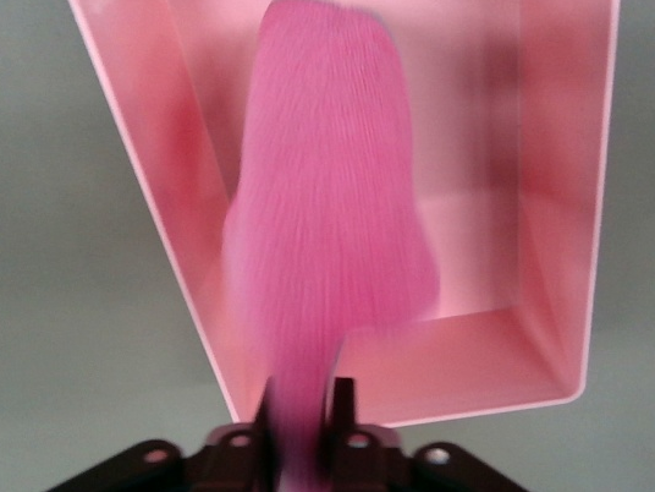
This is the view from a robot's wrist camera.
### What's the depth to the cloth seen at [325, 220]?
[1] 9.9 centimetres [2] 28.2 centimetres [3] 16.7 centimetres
3

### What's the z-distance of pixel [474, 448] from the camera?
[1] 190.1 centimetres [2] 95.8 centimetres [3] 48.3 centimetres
3

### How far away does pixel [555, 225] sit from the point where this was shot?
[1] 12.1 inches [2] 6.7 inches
1

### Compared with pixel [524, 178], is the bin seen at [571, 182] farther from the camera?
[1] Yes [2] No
2

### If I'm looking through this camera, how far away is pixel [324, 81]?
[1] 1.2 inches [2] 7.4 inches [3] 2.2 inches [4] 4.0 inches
2

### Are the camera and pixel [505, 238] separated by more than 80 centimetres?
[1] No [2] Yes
1

